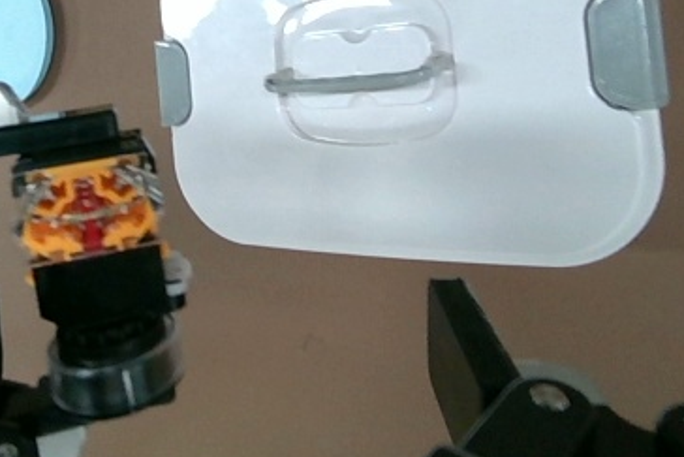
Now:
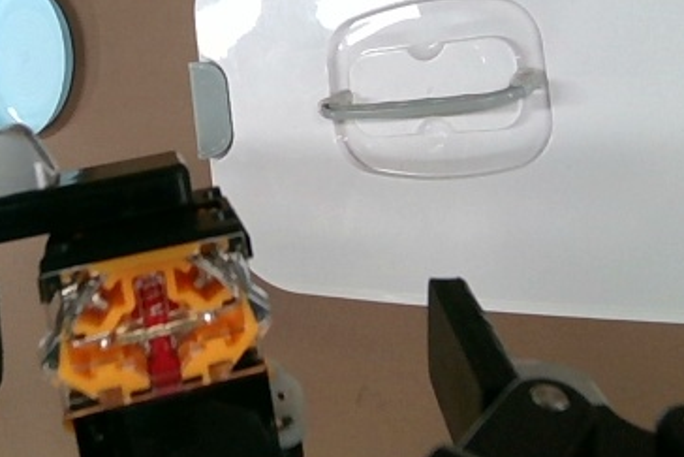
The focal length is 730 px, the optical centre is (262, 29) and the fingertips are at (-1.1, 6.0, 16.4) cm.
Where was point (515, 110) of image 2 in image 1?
[428, 87]
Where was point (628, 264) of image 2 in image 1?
[511, 218]
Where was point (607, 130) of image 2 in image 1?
[500, 106]
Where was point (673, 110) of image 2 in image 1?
[552, 89]
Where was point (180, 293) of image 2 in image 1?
[104, 191]
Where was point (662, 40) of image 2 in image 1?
[546, 31]
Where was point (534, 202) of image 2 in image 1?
[440, 165]
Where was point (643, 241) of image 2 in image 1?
[524, 199]
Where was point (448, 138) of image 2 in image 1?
[373, 110]
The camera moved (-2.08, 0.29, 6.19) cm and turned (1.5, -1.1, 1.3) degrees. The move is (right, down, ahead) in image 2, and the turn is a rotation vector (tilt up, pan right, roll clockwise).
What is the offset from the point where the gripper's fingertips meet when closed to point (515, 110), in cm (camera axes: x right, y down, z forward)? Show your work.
Same point in image 1: (428, 87)
Lens distortion: small
Without the rotation = (428, 87) rotated by (-1.5, 1.1, -1.3) degrees = (445, 103)
Parallax in x = 445 - 515 = -70 px
Pixels from centre = 445 - 262 = 183 px
Depth = (focal length * move right - pixels from centre * move ahead) / parallax = (730 * (-2.08) - 183 * 6.19) / (-70) = (-1518.4 - 1132.77) / (-70) = -2651.17 / (-70) = 37.9 cm
Right of the camera = (x - centre x) * depth / focal length = (515 - 262) * 37.9 / 730 = 13.1 cm
Down from the camera = (y - centre y) * depth / focal length = (110 - 29) * 37.9 / 730 = 4.2 cm
From the fingertips = (right, down, depth) - fingertips = (13.1, 4.2, 37.9) - (-1.1, 6.0, 16.4) = (14.2, -1.8, 21.5) cm
Between the fingers? no
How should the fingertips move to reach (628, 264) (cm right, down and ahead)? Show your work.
Same point in image 1: (511, 218)
Lens distortion: small
Without the rotation = (511, 218) rotated by (-1.5, 1.1, -1.3) degrees = (533, 234)
Parallax in x = 533 - 628 = -95 px
Pixels from centre = 533 - 262 = 271 px
Depth = (focal length * move right - pixels from centre * move ahead) / parallax = (730 * (-2.08) - 271 * 6.19) / (-95) = (-1518.4 - 1677.49) / (-95) = -3195.89 / (-95) = 33.6 cm
Right of the camera ≈ 17.0 cm
Down from the camera ≈ 11.0 cm
From the fingertips = (right, down, depth) - fingertips = (17.0, 11.0, 33.6) - (-1.1, 6.0, 16.4) = (18.1, 5.0, 17.2) cm
Between the fingers? no
